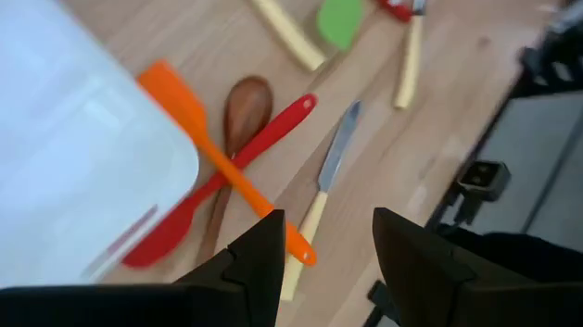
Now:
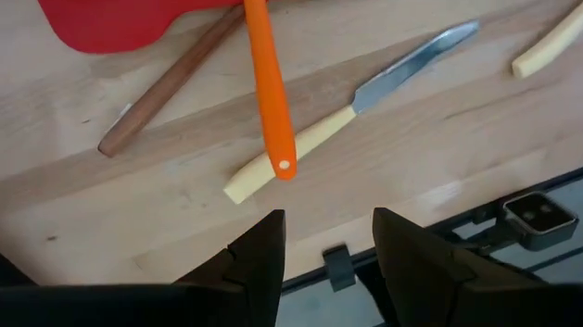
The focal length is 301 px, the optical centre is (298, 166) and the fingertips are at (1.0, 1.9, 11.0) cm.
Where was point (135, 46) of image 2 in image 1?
[175, 243]
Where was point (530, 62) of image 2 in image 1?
[403, 98]
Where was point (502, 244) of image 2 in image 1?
[476, 209]
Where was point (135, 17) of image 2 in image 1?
[170, 228]
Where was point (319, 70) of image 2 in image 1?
[289, 183]
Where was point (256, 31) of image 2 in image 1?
[243, 187]
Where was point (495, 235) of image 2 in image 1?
[468, 207]
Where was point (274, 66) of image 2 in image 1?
[262, 199]
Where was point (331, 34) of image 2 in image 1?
[283, 161]
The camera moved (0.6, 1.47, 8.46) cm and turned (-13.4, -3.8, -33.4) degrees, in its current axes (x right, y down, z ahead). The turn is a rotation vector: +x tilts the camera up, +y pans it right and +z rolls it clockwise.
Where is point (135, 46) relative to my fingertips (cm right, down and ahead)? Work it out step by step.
Same point in image 1: (175, 243)
Lens distortion: small
Corrected for the turn = (175, 243) rotated by (13.4, 3.8, 33.4) degrees = (196, 102)
Parallax in x = 196 - 135 = 61 px
Pixels from centre = 196 - 298 = -102 px
Depth = (focal length · move right - pixels from centre · move ahead) / parallax = (301 · 0.6 - (-102) · 8.46) / 61 = (180.6 - (-862.92)) / 61 = 1043.52 / 61 = 17.1 cm
Right of the camera = (x - centre x) · depth / focal length = (135 - 298) · 17.1 / 301 = -9.3 cm
Down from the camera = (y - centre y) · depth / focal length = (46 - 166) · 17.1 / 301 = -6.8 cm
Offset = (right, down, depth) - fingertips = (-9.3, -6.8, 17.1) - (1.0, 1.9, 11.0) = (-10.3, -8.7, 6.1) cm
Between the fingers? no
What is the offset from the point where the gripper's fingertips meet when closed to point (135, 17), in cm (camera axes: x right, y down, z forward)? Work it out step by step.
Same point in image 1: (170, 228)
Lens distortion: small
Corrected for the turn = (170, 228) rotated by (13.4, 3.8, 33.4) degrees = (198, 87)
Parallax in y = 87 - 17 = 70 px
Pixels from centre = 87 - 166 = -79 px
Depth = (focal length · move down - pixels from centre · move ahead) / parallax = (301 · 1.47 - (-79) · 8.46) / 70 = (442.47 - (-668.34)) / 70 = 1110.81 / 70 = 15.9 cm
Right of the camera ≈ -8.7 cm
Down from the camera ≈ -8.0 cm
Offset = (right, down, depth) - fingertips = (-8.7, -8.0, 15.9) - (1.0, 1.9, 11.0) = (-9.7, -9.9, 4.9) cm
Between the fingers? no
